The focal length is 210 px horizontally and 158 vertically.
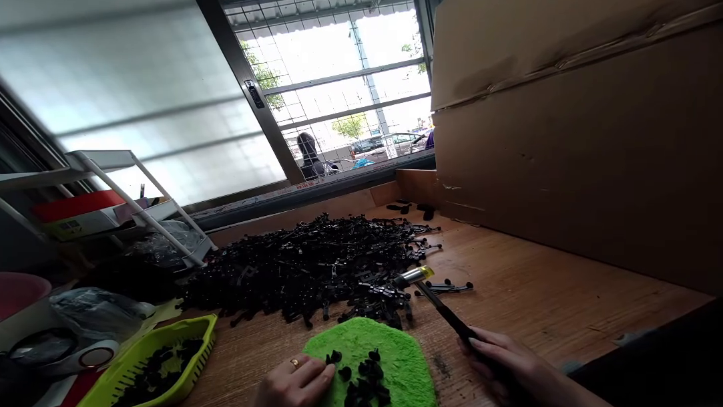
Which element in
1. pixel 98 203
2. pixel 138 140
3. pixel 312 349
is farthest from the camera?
pixel 138 140

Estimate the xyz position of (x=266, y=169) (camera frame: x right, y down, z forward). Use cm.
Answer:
(-41.0, -19.6, 86.8)

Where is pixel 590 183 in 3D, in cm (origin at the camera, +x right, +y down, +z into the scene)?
(41.7, -4.8, 45.5)

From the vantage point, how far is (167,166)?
764mm

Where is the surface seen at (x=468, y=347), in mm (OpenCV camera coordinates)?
(132, 240, 275)

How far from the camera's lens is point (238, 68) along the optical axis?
0.701m

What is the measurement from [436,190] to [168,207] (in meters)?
0.956

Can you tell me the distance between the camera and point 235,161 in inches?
33.12

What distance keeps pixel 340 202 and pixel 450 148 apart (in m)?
0.494

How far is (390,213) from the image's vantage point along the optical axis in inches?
35.45

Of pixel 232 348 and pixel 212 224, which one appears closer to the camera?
pixel 232 348

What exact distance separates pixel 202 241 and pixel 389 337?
0.798 m

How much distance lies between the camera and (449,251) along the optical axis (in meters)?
0.553

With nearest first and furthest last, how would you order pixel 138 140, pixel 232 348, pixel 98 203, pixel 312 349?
pixel 312 349 < pixel 232 348 < pixel 98 203 < pixel 138 140

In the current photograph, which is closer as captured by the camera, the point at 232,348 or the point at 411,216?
the point at 232,348

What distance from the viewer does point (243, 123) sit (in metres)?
0.799

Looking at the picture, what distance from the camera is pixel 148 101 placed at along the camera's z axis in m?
0.682

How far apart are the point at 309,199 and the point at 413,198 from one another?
455mm

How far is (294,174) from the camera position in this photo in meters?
0.883

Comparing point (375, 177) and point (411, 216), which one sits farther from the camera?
point (375, 177)

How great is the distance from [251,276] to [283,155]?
2.032 ft

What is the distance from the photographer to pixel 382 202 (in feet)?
3.411

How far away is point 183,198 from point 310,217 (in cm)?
58.1
